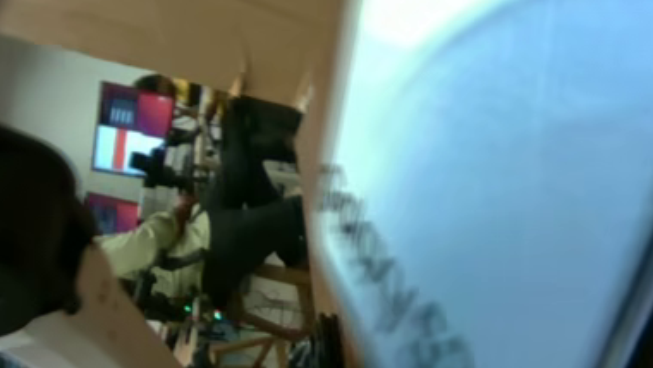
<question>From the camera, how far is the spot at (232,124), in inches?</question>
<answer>137.8 inches</answer>
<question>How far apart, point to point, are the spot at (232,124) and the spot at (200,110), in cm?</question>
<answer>22.5 centimeters</answer>
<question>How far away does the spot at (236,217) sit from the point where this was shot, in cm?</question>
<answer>196.6 centimeters</answer>
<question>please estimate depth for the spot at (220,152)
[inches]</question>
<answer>117.6 inches</answer>
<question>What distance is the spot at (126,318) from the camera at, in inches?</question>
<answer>13.6 inches</answer>
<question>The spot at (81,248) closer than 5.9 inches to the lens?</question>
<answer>No</answer>
